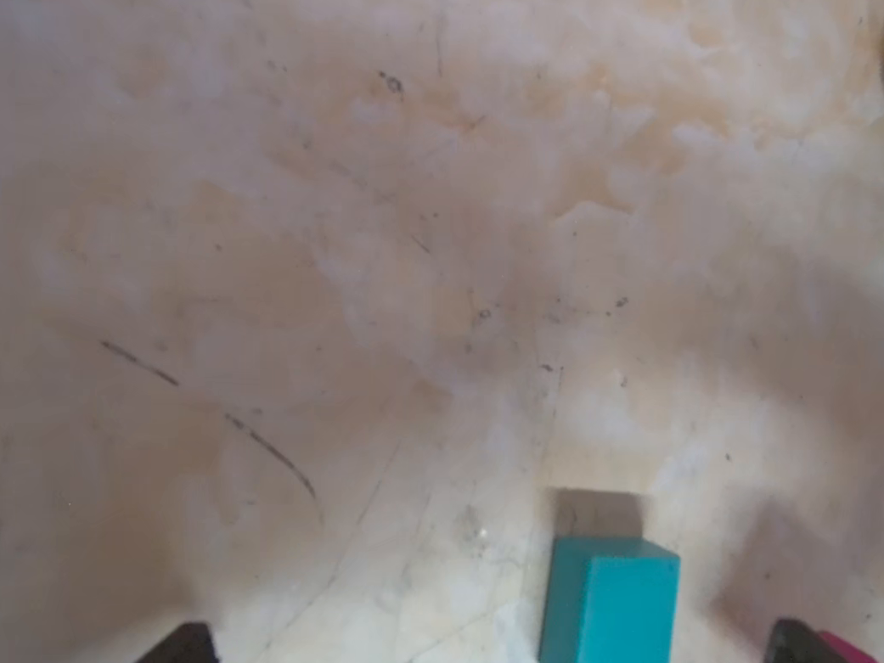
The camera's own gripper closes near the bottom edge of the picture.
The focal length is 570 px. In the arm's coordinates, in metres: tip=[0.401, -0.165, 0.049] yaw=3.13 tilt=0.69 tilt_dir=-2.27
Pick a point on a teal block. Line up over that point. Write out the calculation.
Teal block: at (610, 620)
Going straight down, the gripper lands at: (411, 582)
Error right in the image ≈ 0.043 m
Error up in the image ≈ -0.011 m
Image right, in the arm's axes = (cos(yaw), sin(yaw)) = (cos(3.13), sin(3.13)) = (-1.000, 0.012)
Image up, in the arm's axes = (-sin(yaw), cos(yaw)) = (-0.012, -1.000)
Move = error right × image right + error up × image up = 0.043 × (-1.000, 0.012) + (-0.011) × (-0.012, -1.000) = (-0.043, 0.012) m
Target = tip + move = (0.401, -0.165) + (-0.043, 0.012) = (0.358, -0.153) m
Distance to move = √((-0.043)² + 0.012²) = 0.045 m
Lined up already (within 0.02 m)? 0.045 ≥ 0.02, so no
